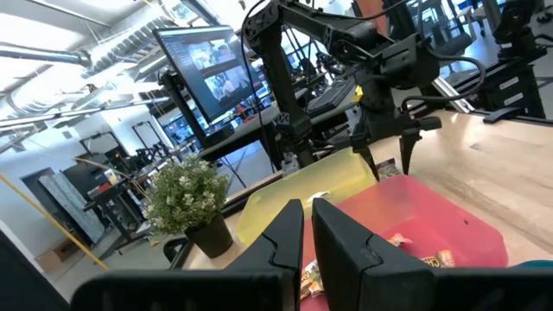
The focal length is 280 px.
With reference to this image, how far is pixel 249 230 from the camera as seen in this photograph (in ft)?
1.704

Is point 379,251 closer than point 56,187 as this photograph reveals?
Yes

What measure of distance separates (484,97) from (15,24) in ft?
14.437

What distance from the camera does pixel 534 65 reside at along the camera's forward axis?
0.690m

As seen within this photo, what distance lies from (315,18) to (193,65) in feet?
2.765

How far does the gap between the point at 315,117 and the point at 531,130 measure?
0.694 metres

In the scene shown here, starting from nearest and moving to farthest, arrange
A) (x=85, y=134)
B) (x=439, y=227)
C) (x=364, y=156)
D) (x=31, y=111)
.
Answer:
(x=439, y=227)
(x=364, y=156)
(x=31, y=111)
(x=85, y=134)

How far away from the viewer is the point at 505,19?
681mm

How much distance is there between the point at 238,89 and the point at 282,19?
922 millimetres

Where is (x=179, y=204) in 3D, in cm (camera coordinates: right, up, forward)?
(-18.9, -8.7, 53.1)

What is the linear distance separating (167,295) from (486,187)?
1.473 ft

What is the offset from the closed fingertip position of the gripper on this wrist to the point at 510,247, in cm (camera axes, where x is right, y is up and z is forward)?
(22.4, -7.1, 17.1)

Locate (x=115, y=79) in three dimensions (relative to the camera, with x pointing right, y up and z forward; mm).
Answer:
(-2724, 1308, 4625)

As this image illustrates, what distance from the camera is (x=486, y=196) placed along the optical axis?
0.358 m

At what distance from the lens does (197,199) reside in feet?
1.749

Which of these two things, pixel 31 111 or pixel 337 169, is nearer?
pixel 337 169

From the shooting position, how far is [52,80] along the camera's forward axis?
3.968 meters

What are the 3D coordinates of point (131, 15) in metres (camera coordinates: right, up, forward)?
(-2.050, 1.985, 3.860)

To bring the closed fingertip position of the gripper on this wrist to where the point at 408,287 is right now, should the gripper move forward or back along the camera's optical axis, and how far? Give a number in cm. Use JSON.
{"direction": "back", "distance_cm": 6.7}

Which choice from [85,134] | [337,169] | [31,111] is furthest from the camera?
[85,134]

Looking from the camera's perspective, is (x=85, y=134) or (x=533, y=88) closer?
(x=533, y=88)

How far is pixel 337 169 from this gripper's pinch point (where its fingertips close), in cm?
52.2

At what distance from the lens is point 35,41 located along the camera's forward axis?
3407 millimetres

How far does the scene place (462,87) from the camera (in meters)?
0.720

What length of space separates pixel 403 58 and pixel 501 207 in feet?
0.782

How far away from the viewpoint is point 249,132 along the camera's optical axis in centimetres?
120.2

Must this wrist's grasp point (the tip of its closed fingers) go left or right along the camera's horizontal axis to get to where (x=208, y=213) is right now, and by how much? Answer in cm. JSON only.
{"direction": "left", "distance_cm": 14.7}
